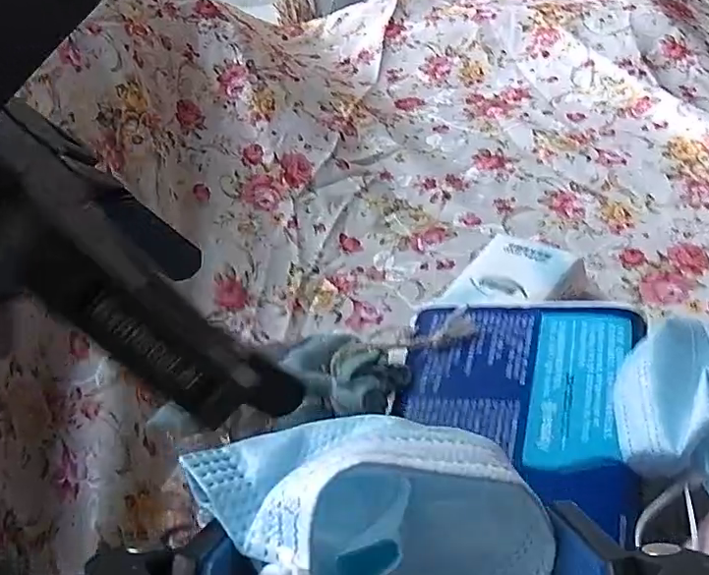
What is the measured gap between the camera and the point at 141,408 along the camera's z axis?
1.132 feet

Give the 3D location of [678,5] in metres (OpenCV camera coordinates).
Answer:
(0.295, -0.268, 0.600)

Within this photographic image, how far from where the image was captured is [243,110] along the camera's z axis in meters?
0.489

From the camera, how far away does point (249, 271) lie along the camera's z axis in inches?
16.78

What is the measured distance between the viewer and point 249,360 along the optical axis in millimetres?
198

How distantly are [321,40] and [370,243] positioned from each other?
313 millimetres

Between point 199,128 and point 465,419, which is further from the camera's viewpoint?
point 199,128

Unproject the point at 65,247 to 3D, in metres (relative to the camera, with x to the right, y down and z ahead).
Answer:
(-0.069, -0.010, 0.166)

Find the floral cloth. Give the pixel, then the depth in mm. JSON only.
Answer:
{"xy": [487, 132], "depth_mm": 522}

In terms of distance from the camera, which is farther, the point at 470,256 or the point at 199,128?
the point at 199,128

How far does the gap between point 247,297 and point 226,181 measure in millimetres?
88

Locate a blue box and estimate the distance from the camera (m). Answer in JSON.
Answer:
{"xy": [526, 397], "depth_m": 0.253}

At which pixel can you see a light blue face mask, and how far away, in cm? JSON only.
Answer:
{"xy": [388, 535], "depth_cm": 10.7}

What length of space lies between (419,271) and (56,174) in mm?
264

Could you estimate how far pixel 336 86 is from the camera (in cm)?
56.6

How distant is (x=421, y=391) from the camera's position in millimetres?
268

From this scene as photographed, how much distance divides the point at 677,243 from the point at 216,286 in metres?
0.263

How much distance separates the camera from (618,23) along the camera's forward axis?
22.22 inches

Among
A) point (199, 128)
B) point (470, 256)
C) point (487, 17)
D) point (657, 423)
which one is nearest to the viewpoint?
point (657, 423)

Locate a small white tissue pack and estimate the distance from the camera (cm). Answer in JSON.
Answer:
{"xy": [516, 269], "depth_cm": 35.4}

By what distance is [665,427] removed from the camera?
21.6cm
